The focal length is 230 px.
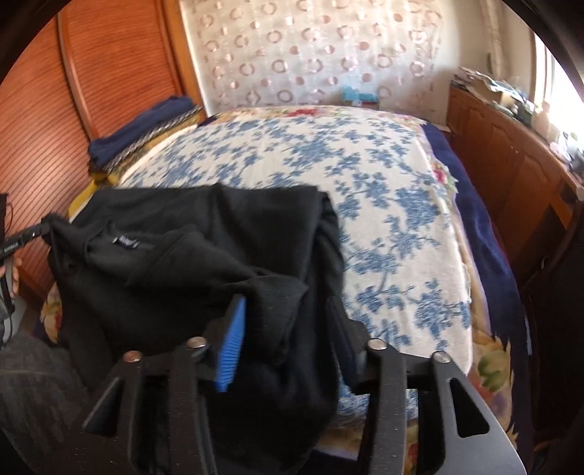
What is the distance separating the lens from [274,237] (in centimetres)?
17.5

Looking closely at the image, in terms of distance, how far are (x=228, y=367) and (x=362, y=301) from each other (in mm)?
111

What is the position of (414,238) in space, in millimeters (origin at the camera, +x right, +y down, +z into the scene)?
(116, -4, 179)

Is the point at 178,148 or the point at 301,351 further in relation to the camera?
the point at 178,148

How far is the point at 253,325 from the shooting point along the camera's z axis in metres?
0.108

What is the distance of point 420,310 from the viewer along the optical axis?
0.136m

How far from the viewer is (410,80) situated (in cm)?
134.3

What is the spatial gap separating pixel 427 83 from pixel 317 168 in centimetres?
204.1

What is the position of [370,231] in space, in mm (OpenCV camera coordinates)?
(76, -10, 192)

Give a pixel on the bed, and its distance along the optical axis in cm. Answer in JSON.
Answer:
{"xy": [383, 219], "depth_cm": 20.0}

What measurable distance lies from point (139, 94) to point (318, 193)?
1258 millimetres

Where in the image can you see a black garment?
(204, 255)

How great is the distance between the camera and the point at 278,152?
0.320m

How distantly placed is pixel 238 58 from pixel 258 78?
12.18 inches

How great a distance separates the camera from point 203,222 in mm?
206

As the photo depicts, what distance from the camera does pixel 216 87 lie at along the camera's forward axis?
1849 mm

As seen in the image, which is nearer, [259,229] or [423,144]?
[259,229]

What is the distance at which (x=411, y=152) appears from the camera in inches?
11.03

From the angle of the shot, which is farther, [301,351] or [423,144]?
[423,144]
